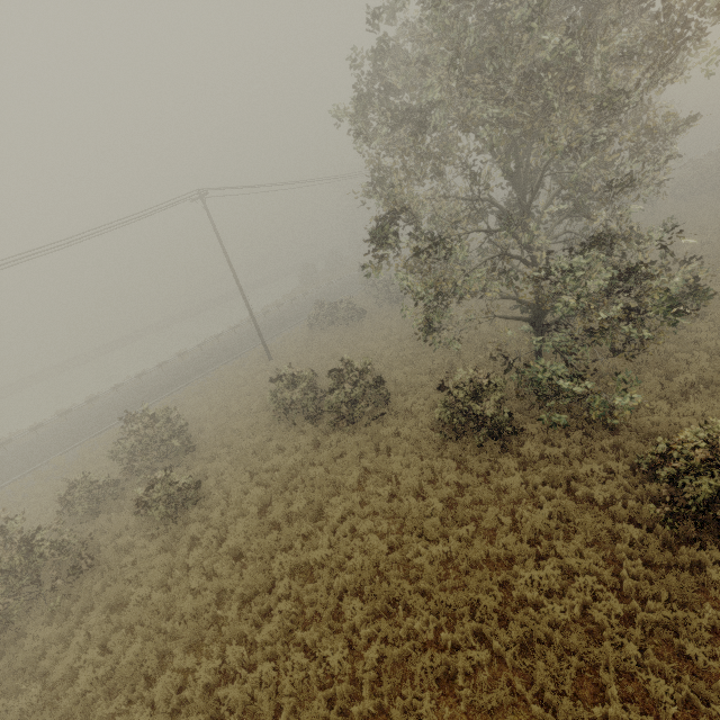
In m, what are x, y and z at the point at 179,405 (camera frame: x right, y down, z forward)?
(-12.46, 3.14, 24.84)

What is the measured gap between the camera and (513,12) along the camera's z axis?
7.38 meters

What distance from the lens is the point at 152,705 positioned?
8.34m

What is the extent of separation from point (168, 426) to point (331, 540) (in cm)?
1027

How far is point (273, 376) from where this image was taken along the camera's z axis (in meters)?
24.0

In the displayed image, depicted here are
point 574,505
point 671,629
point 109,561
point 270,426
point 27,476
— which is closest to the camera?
point 671,629

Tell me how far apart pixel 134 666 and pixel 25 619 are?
5597mm

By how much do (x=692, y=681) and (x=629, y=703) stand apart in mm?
1281

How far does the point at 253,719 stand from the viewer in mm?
7520

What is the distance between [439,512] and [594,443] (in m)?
5.07

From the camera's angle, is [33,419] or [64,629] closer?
[64,629]

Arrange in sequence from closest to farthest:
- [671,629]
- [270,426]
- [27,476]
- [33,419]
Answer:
[671,629] → [270,426] → [27,476] → [33,419]

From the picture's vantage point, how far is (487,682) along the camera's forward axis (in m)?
6.92

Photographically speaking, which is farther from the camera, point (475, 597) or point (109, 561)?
point (109, 561)

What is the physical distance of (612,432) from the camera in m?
11.5

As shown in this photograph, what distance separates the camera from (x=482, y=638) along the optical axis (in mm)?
7582

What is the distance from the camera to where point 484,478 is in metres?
11.4

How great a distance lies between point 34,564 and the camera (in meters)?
11.2

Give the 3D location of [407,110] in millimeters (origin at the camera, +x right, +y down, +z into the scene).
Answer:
(1367, -7122, 10289)

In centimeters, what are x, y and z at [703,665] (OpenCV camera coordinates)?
(596, 530, 625)

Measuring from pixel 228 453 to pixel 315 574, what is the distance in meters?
8.83

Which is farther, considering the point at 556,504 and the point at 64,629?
the point at 64,629
